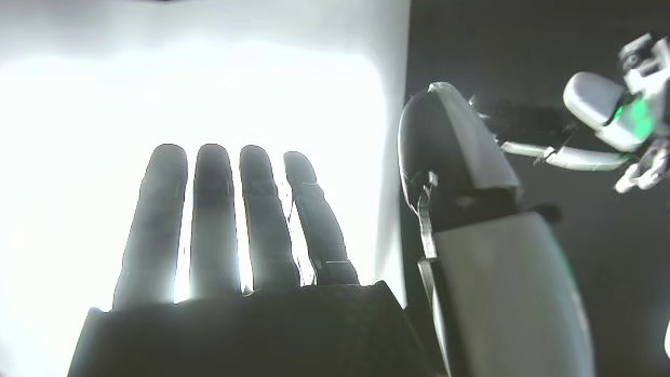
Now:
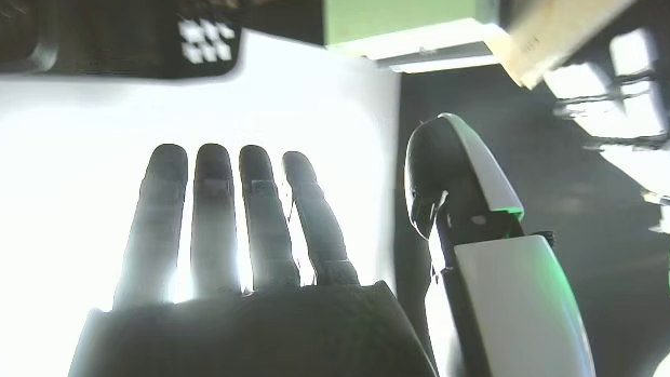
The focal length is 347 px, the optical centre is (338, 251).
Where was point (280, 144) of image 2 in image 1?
[282, 81]
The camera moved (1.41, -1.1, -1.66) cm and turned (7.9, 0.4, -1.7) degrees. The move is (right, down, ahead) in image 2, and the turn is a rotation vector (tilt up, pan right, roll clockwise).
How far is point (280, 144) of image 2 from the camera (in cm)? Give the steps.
Same point in image 1: (282, 81)
Lens distortion: small
Without the rotation = (282, 81) rotated by (-7.9, -0.4, 1.7) degrees = (287, 135)
Disparity in y = 135 - 144 = -9 px, too small to triangulate
Estimated depth ≈ 59.6 cm
